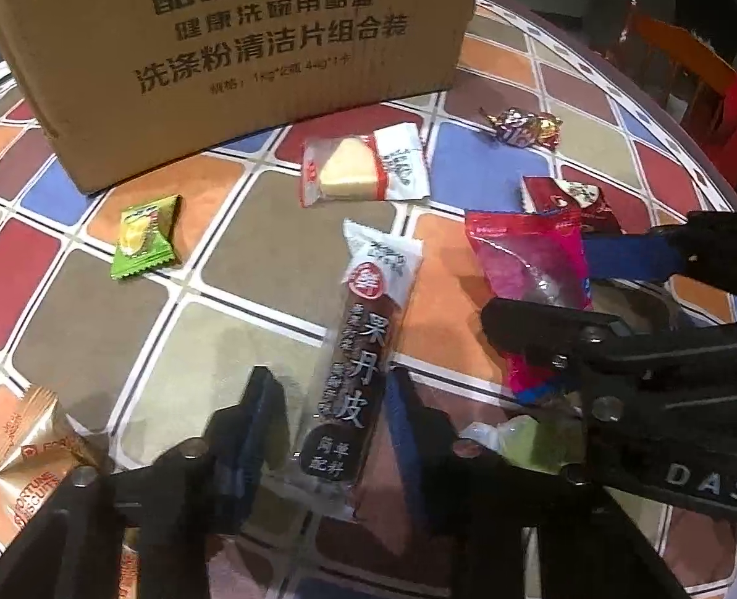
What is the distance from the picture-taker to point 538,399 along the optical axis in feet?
0.404

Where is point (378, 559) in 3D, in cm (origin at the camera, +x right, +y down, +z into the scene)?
(0.5, 8.3, 10.0)

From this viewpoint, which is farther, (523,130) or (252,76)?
(523,130)

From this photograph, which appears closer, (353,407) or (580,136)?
(353,407)

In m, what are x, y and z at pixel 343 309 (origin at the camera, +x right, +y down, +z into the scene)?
(-0.008, 0.003, 0.124)

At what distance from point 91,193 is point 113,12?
100 millimetres

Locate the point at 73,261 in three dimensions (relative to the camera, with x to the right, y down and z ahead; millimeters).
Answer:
(-137, -16, 137)

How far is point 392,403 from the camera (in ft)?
0.369

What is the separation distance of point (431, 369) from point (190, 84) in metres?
0.155

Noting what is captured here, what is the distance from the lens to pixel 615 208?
182mm

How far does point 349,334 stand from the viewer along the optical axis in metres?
0.117

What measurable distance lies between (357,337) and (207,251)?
76 mm

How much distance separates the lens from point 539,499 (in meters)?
0.066

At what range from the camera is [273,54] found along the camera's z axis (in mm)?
142

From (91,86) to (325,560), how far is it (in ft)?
0.647

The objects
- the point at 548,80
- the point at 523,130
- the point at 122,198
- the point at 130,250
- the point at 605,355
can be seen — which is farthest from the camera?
the point at 548,80

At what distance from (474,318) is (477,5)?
15.26 inches

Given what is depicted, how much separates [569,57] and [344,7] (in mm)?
277

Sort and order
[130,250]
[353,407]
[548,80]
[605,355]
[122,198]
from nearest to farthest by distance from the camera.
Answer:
[605,355]
[353,407]
[130,250]
[122,198]
[548,80]

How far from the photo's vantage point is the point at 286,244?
151 millimetres

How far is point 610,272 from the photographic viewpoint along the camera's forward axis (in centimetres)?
13.5

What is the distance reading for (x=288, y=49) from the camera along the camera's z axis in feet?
0.468

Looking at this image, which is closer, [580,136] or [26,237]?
[26,237]
